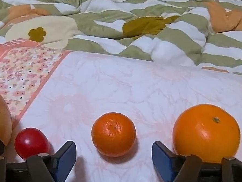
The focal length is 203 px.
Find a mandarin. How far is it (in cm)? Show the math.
Position in the image: (113, 134)
Edges: (109, 112), (118, 157)
Size in the image = √((118 - 109)² + (157 - 112)²) = 46 px
True size ≈ 3.8 cm
Depth = focal length × true size / size in the image = 203 × 3.8 / 46 = 16.8 cm
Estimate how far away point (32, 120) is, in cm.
20.6
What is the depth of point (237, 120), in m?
0.18
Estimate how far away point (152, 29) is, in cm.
60.6
